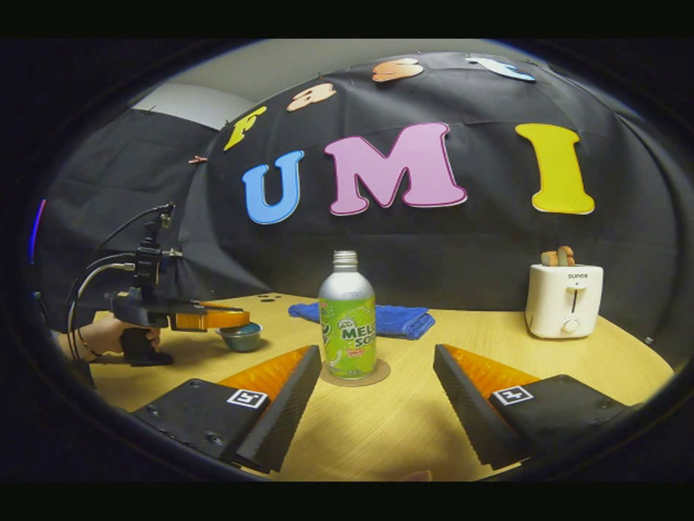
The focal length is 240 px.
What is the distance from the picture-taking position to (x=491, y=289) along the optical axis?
1.578 feet

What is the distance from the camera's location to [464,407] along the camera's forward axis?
7.8 centimetres

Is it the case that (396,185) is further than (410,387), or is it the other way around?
(396,185)

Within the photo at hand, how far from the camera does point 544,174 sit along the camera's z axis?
355mm

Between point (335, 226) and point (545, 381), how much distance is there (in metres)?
0.663

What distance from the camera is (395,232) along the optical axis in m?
0.592

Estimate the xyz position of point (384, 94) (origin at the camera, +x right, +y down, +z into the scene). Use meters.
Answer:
(0.093, -0.585, 0.531)

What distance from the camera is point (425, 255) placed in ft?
1.842

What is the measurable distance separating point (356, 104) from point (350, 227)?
47.1 cm

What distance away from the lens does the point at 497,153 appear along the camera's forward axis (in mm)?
411

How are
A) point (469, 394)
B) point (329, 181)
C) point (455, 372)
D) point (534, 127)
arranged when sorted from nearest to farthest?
point (469, 394), point (455, 372), point (534, 127), point (329, 181)

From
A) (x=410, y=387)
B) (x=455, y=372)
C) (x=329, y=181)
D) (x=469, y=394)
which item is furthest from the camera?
(x=329, y=181)

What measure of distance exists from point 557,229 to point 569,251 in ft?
0.218

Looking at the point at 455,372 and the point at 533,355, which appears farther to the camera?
the point at 533,355

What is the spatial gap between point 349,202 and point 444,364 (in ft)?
1.946

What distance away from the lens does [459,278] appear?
0.524 m

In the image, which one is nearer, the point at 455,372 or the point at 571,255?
the point at 455,372

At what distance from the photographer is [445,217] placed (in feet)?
1.692

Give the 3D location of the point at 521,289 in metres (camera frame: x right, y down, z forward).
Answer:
(0.419, 0.079, 0.437)

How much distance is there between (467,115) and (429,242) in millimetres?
411

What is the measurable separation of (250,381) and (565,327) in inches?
17.38

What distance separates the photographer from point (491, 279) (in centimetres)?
47.9

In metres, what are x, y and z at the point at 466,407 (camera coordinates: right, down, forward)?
(0.053, 0.078, 0.076)
